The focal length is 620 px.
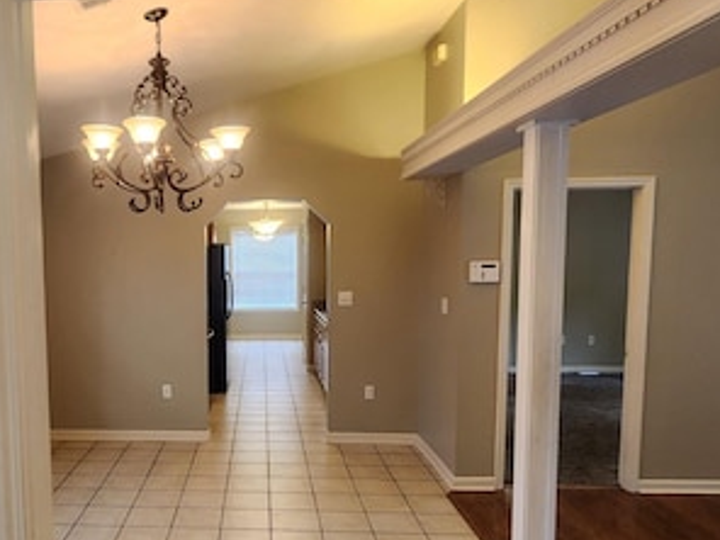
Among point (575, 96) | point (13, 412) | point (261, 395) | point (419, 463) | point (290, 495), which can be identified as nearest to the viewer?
point (13, 412)

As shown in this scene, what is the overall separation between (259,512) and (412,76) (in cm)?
360

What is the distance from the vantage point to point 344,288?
5.37 m

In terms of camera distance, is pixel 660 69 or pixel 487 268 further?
pixel 487 268

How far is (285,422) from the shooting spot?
596cm

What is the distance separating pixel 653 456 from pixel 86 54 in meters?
4.36

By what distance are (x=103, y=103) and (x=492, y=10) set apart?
2602mm

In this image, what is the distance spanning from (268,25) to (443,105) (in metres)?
1.67

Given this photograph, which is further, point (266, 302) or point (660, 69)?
point (266, 302)

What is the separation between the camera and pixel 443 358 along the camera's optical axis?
4.72 m

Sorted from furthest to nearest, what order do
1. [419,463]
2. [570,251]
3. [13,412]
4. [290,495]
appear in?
[570,251], [419,463], [290,495], [13,412]

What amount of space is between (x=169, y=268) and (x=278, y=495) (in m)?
2.14

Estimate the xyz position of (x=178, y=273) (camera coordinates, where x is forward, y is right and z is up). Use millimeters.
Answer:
(5141, -1588, -39)

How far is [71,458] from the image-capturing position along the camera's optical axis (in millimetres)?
4558

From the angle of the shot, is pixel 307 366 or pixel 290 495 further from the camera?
pixel 307 366

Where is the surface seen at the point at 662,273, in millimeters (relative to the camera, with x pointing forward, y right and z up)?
(4616, 1873, -56)

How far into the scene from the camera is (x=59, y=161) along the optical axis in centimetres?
493

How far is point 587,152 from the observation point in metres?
4.55

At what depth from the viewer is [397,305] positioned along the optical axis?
5.46m

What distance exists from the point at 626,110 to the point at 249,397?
14.7ft

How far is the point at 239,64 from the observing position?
13.7ft

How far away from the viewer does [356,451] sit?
5218 millimetres

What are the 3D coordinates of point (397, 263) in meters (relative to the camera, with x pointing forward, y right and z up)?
(5.45, 0.24, 0.03)
